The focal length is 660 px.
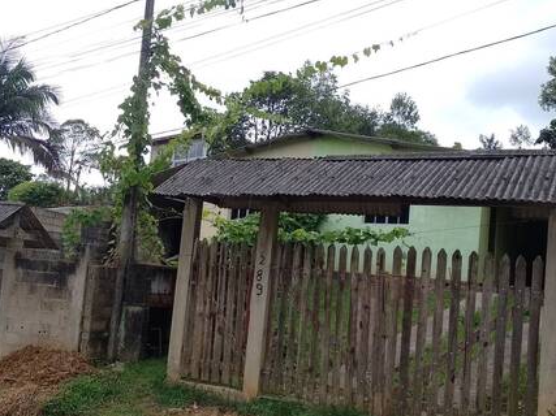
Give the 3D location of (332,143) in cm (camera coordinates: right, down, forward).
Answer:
(151, -180, 1862)

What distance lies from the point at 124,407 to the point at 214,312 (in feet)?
5.34

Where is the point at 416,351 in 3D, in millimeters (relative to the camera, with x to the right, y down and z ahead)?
(1453, 1523, 7043)

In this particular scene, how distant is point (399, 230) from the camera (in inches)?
565

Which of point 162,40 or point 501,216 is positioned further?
point 501,216

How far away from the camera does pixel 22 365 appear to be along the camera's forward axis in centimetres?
911

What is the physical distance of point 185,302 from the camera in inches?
339

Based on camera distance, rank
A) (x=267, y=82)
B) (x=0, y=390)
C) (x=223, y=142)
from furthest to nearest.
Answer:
1. (x=223, y=142)
2. (x=267, y=82)
3. (x=0, y=390)

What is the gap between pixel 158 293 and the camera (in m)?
10.6

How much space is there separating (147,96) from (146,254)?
2.62 metres

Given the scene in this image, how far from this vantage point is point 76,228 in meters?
10.2

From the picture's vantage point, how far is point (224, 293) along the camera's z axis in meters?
8.42

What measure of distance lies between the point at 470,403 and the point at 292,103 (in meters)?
24.3

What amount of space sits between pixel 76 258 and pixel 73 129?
22391 mm

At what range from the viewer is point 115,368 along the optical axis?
9.24 m

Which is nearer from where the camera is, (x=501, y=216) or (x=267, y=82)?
(x=267, y=82)

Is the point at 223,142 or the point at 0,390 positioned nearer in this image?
the point at 0,390

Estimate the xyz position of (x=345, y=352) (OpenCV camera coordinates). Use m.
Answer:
(0.76, 1.64, 7.44)

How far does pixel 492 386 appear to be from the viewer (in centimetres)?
667

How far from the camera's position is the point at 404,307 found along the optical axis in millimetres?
7201

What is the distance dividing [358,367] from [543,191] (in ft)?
8.69

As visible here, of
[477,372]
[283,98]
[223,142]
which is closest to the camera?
[477,372]

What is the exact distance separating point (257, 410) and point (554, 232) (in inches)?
146
